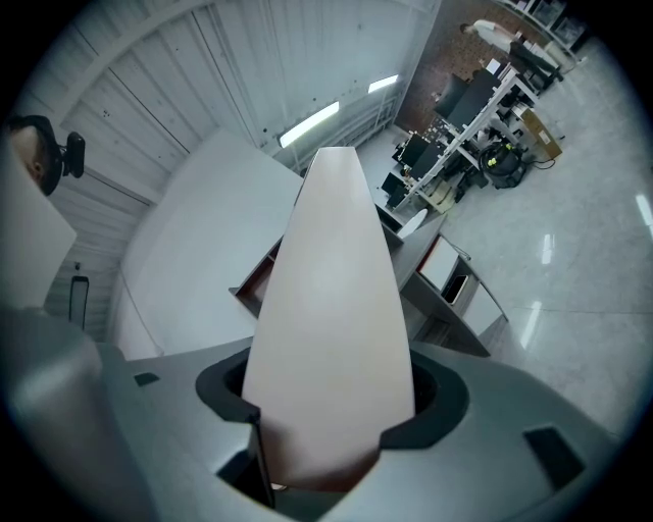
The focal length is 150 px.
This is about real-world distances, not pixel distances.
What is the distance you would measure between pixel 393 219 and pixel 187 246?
3947mm

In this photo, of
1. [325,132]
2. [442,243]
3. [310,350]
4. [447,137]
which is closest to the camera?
[310,350]

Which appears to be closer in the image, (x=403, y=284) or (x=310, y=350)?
(x=310, y=350)

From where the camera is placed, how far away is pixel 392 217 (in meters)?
3.630

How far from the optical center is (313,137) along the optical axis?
2529mm

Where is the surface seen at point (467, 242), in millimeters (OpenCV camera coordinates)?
(1691, -216, 1483)

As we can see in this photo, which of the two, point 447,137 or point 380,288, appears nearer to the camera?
point 380,288

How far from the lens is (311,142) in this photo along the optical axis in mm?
2604

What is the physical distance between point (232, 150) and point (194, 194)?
521 millimetres

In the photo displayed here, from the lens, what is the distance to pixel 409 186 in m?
2.628

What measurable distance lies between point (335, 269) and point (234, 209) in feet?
3.995

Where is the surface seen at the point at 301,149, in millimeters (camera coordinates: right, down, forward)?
(-493, -2105, 2555)

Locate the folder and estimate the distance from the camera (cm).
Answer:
(332, 327), 6.6 cm

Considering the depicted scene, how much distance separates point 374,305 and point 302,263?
4.6 cm

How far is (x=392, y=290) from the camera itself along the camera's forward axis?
7.7 cm

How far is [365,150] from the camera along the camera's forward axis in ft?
12.597

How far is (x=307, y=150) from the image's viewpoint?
8.872 ft

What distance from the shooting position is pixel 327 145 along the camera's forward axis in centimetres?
289.8
